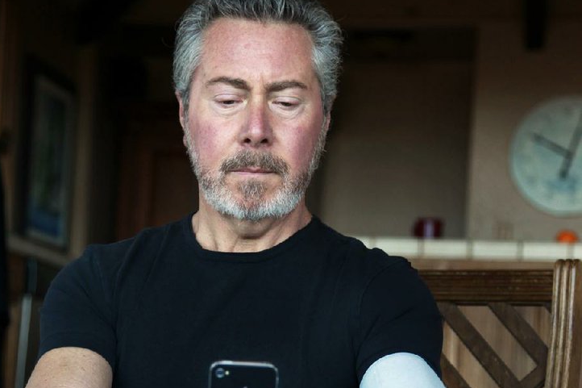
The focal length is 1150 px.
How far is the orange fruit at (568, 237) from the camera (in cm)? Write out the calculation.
Edges: (555, 236), (579, 238)
True size ≈ 11.8 cm
Size in pixels = √((579 - 555)² + (238 - 236)²) = 24 px
Distance from the camera = focal length × true size / size in pixels = 1150 × 11.8 / 24 = 565.4 cm
